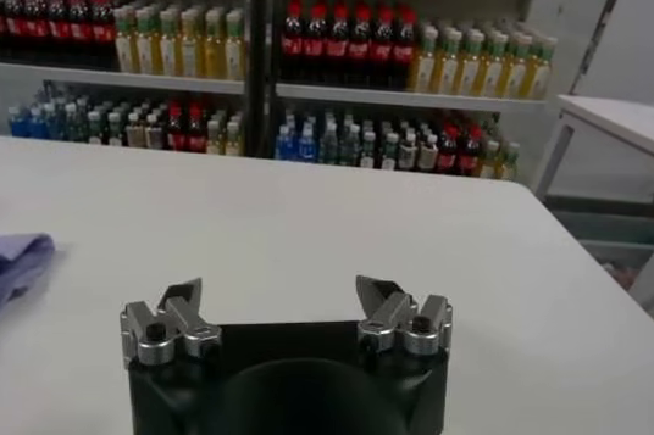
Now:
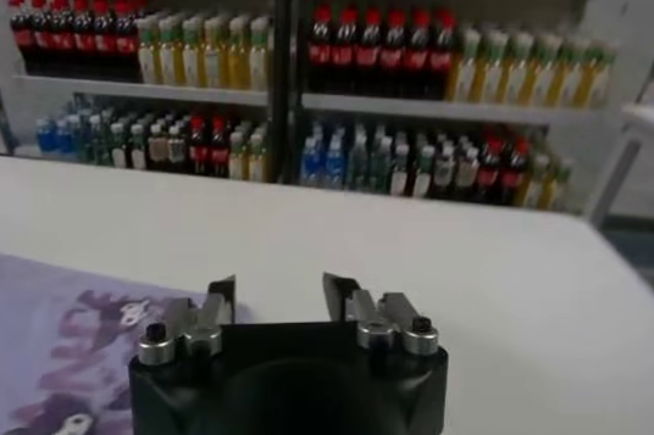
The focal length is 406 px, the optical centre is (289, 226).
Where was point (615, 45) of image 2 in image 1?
[553, 42]
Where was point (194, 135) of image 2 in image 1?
[172, 123]
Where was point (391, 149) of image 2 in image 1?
[359, 135]
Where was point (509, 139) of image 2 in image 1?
[464, 126]
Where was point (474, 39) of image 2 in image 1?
[432, 34]
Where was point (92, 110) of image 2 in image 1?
[65, 98]
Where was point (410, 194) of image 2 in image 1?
hidden
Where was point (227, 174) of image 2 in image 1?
hidden
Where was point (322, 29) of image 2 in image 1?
[294, 23]
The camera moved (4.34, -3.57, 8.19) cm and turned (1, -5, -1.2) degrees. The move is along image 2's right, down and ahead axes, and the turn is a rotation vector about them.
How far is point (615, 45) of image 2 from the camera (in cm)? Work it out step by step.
Same point in image 1: (553, 42)
Lens distortion: small
With the camera's turn undone = (553, 42) rotated by (-1, 5, 1.2) degrees = (608, 45)
Shift in x = 608 - 615 = -7 px, too small to triangulate
Estimated depth ≈ 111.7 cm
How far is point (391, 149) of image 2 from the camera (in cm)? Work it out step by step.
Same point in image 1: (359, 135)
Lens distortion: small
With the camera's turn undone = (359, 135) rotated by (-1, 5, 1.2) degrees = (398, 143)
Shift in x = 398 - 391 = 7 px, too small to triangulate
Estimated depth ≈ 135.5 cm
